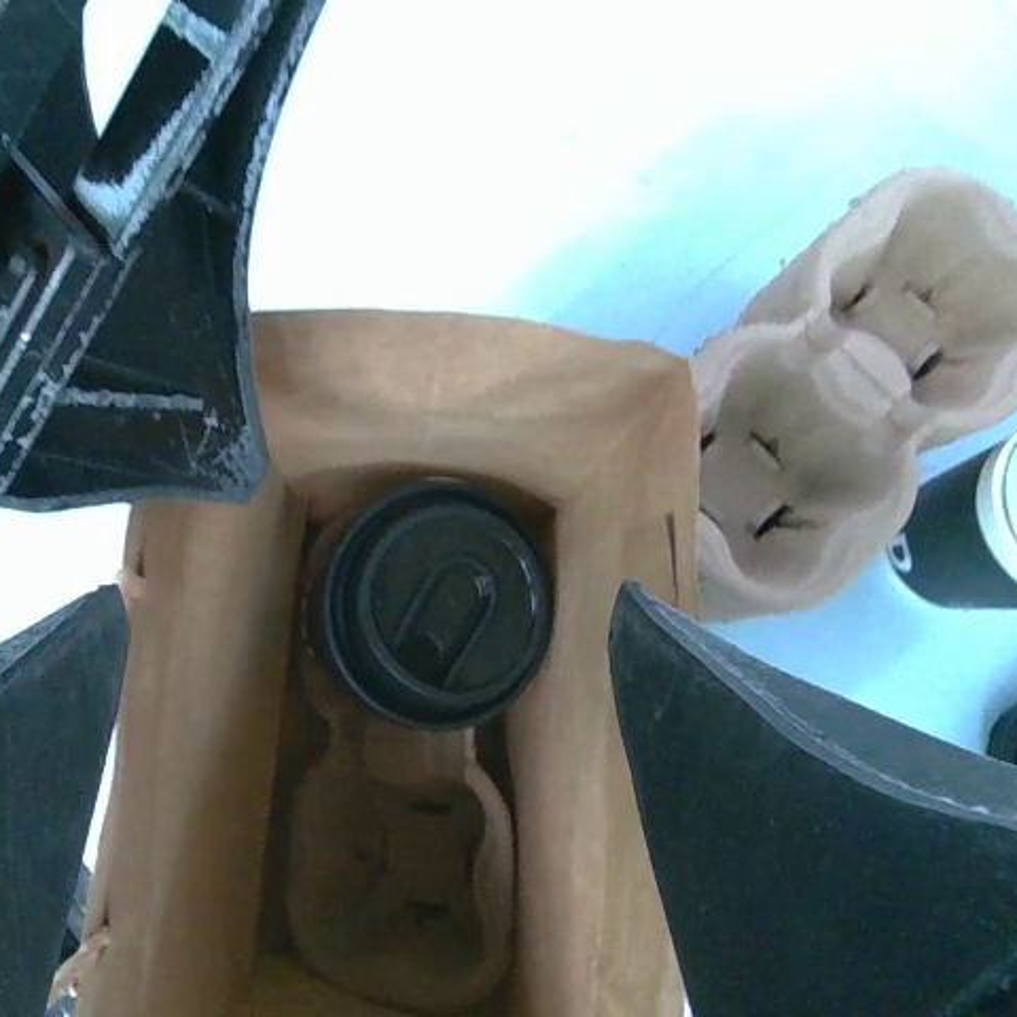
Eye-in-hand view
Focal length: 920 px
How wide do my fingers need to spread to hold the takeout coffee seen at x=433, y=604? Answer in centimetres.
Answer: approximately 8.2 cm
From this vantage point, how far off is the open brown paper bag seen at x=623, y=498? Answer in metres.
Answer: approximately 0.252 m
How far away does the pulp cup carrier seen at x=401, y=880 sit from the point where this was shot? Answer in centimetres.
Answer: approximately 41.7 cm
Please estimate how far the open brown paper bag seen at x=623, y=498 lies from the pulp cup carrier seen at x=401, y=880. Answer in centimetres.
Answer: approximately 24.6 cm
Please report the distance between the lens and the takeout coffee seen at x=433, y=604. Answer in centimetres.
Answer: approximately 32.1 cm
